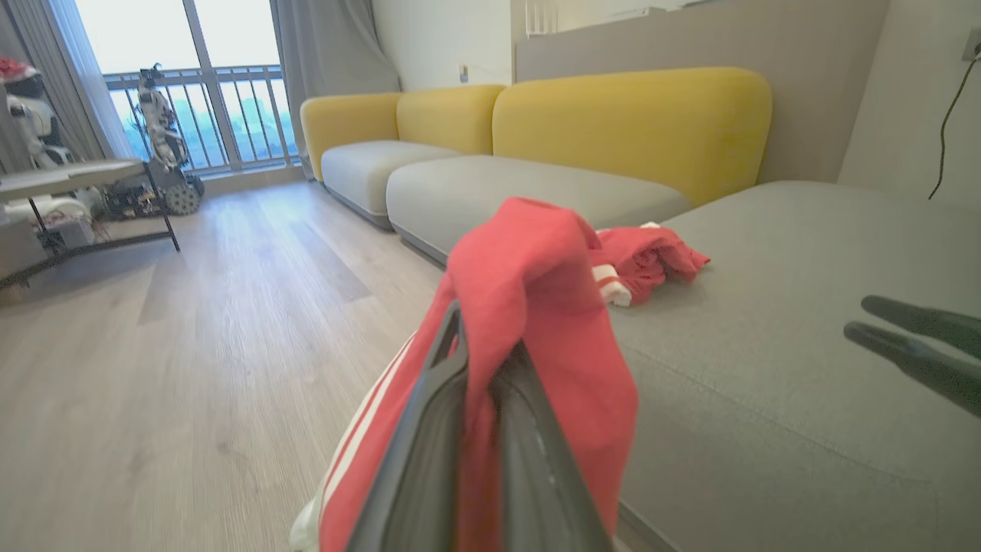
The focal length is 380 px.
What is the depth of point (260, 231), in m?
2.095
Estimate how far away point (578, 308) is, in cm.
10.1
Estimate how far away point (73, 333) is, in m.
1.187
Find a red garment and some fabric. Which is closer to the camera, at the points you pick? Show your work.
Red garment: pixel (641, 255), depth ~ 49.5 cm
Fabric: pixel (669, 127), depth ~ 116.8 cm
Compare the depths: 49.5 < 116.8
Closer to the camera: red garment
